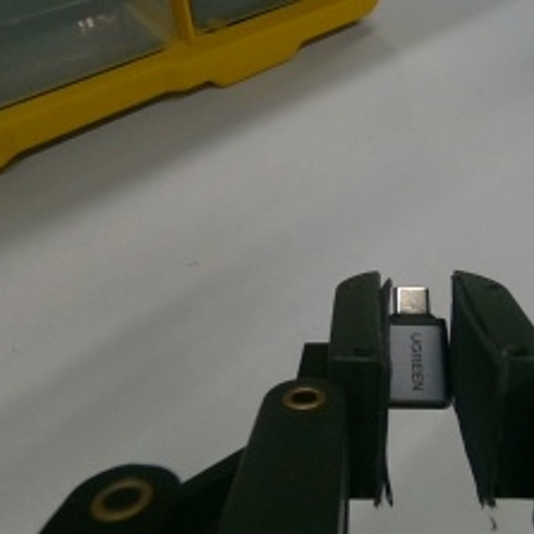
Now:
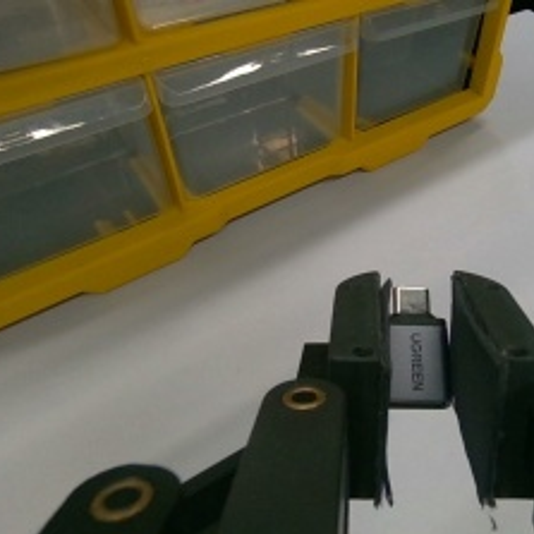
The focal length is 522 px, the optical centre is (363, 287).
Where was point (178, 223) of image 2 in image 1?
out of view
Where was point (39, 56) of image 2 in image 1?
out of view
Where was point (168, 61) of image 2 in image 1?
out of view
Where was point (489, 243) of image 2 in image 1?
[371, 169]
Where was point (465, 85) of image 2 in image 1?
out of view
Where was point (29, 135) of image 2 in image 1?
out of view
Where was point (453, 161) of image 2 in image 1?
[333, 73]
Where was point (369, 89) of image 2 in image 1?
out of view
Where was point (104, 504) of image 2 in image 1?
on the gripper
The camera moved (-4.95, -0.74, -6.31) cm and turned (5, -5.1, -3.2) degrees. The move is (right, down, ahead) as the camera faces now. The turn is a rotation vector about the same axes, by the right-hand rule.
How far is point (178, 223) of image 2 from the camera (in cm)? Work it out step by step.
In image 1: out of view, so can't triangulate
Depth by eye ≈ 28.8 cm
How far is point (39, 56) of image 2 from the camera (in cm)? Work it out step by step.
In image 1: out of view, so can't triangulate
Depth by eye ≈ 20.3 cm
